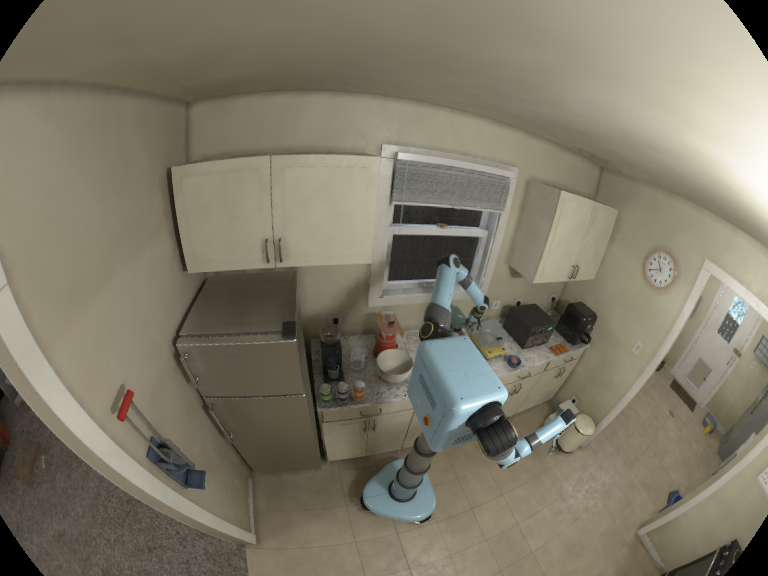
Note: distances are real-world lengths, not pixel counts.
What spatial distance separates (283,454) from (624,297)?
291.2 centimetres

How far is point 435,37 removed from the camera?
384 mm

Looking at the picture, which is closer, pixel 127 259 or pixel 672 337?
pixel 127 259

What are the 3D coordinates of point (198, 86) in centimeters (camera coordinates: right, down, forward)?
(-71.5, -77.6, 64.9)

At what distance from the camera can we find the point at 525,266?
68.11 inches

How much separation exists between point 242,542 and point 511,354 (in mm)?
2384

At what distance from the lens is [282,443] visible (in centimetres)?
140.5

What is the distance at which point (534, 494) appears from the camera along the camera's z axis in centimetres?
155.3

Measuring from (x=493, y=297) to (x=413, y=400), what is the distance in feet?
4.69

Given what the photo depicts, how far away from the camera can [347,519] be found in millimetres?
1418

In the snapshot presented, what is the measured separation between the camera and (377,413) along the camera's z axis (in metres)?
1.45

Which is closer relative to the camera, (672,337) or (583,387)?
(672,337)

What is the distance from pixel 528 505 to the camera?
57.97 inches

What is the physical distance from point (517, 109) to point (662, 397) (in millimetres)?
4630

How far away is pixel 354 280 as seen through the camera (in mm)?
1665

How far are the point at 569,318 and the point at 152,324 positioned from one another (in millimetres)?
2776

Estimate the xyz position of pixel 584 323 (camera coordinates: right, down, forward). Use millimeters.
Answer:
(1676, 297, 1799)

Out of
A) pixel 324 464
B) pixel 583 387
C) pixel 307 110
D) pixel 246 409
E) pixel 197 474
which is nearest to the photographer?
pixel 197 474

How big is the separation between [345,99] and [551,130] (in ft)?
3.61

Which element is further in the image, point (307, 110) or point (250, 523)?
point (250, 523)

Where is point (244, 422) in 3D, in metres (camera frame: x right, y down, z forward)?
(-0.771, 0.743, 1.218)

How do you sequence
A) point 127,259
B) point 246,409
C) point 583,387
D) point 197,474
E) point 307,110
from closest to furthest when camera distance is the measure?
point 127,259 → point 197,474 → point 307,110 → point 246,409 → point 583,387

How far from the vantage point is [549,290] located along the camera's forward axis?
2274 mm
